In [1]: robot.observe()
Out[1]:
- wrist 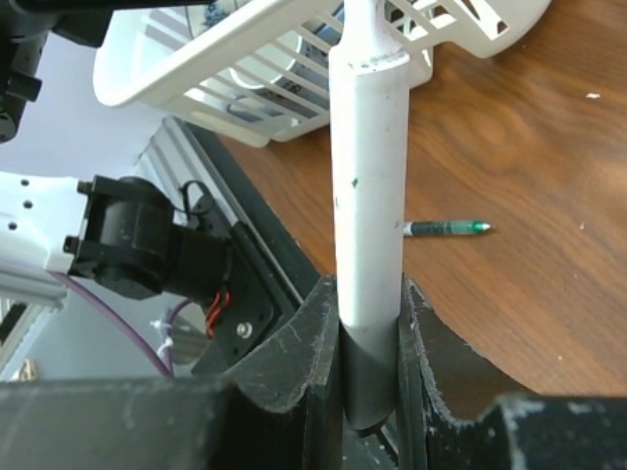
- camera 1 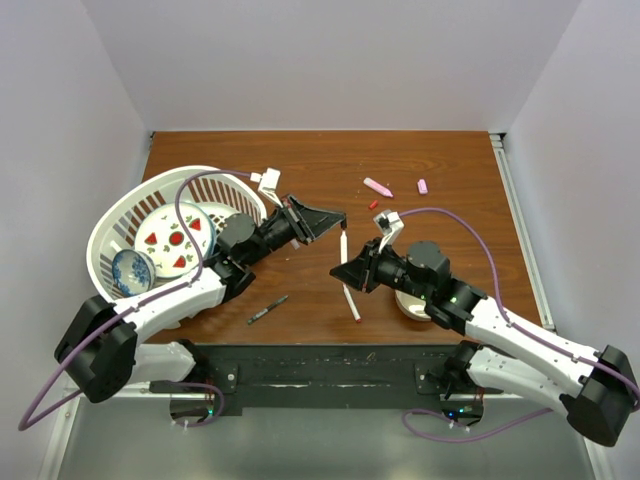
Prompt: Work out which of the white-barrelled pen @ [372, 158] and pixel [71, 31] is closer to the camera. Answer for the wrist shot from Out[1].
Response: the white-barrelled pen @ [372, 158]

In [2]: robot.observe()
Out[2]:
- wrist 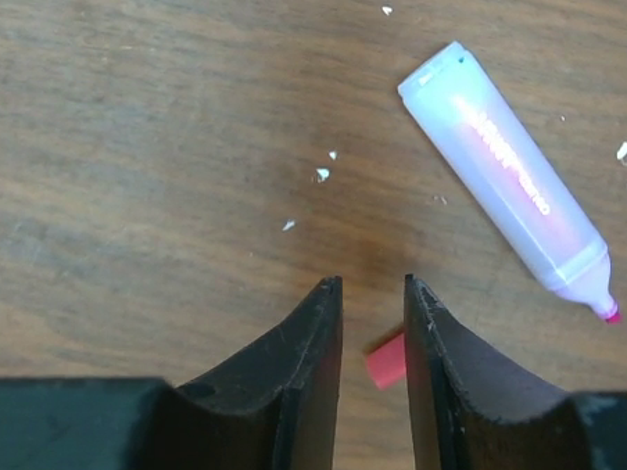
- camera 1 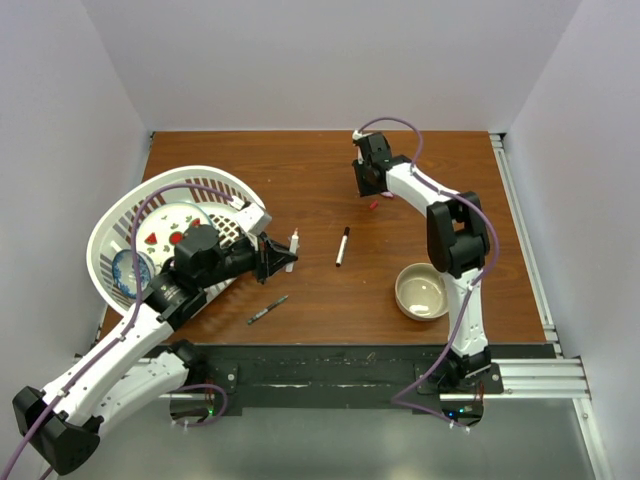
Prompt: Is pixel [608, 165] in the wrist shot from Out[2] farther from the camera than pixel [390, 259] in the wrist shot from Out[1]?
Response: yep

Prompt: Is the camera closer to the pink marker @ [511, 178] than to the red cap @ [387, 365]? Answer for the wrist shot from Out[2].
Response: yep

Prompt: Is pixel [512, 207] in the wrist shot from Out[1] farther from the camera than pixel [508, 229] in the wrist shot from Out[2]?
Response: yep

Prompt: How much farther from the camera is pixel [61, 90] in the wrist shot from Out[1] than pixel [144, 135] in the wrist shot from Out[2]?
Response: 506 mm

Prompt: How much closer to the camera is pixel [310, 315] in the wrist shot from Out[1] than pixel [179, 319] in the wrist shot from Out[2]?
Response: 73 mm

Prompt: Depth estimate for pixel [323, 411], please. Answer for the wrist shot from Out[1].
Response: 76 mm

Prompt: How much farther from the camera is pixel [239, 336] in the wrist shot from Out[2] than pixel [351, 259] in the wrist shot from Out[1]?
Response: 86 mm

